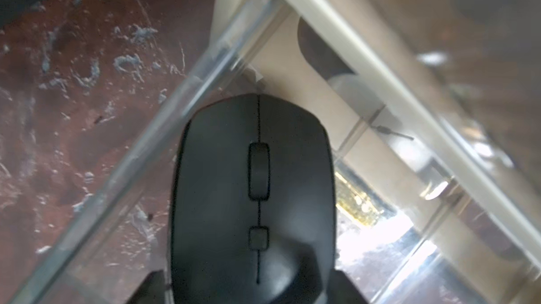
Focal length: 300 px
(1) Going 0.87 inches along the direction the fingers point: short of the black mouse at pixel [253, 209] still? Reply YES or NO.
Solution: NO
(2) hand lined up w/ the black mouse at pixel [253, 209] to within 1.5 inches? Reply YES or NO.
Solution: YES
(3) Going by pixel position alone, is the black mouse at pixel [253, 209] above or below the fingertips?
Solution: above
